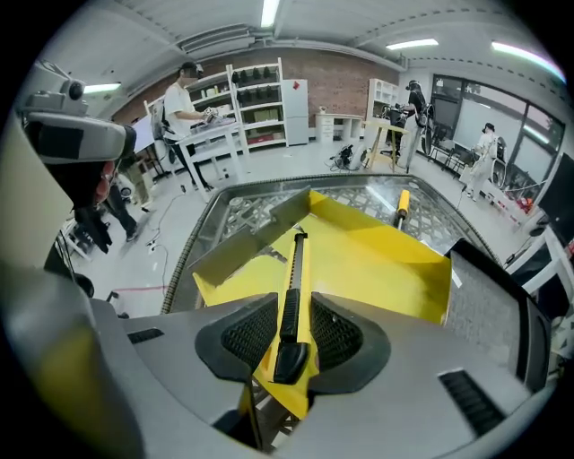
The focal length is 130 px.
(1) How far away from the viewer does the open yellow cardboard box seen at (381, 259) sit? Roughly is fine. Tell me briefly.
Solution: Close to 0.16 metres.
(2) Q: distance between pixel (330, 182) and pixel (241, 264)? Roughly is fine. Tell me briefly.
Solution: Best guess: 0.28 metres.
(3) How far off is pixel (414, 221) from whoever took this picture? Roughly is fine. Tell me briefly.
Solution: About 0.22 metres from the camera.
